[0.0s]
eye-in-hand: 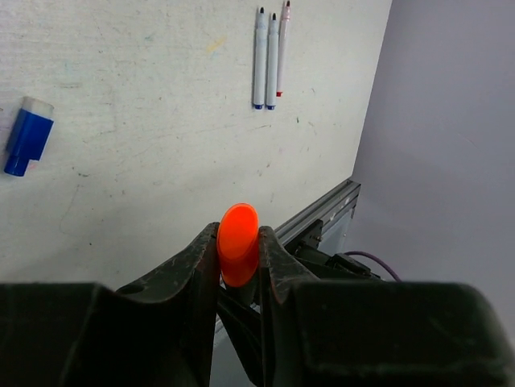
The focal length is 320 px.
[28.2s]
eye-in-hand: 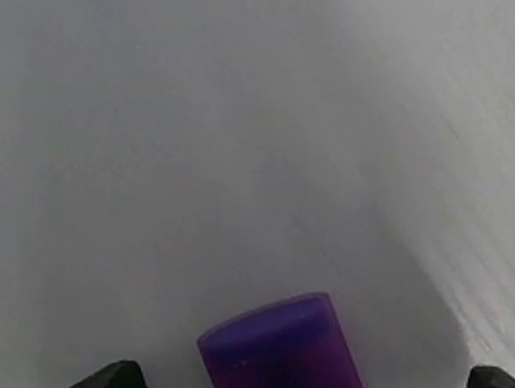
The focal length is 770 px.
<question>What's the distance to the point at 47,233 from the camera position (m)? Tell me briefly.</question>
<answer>About 0.145 m from the camera.</answer>
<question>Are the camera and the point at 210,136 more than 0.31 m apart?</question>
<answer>Nope</answer>
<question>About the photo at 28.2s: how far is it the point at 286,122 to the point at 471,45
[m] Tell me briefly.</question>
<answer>Around 0.036 m, point to point.</answer>
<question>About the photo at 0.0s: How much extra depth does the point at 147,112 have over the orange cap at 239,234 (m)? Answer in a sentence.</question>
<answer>My estimate is 0.094 m.</answer>
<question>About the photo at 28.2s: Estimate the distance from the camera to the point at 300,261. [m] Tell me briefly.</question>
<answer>Estimated at 0.145 m.</answer>
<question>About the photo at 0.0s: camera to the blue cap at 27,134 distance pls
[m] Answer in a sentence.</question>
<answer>It's 0.155 m away.</answer>
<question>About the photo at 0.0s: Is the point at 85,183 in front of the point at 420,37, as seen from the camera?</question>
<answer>Yep</answer>
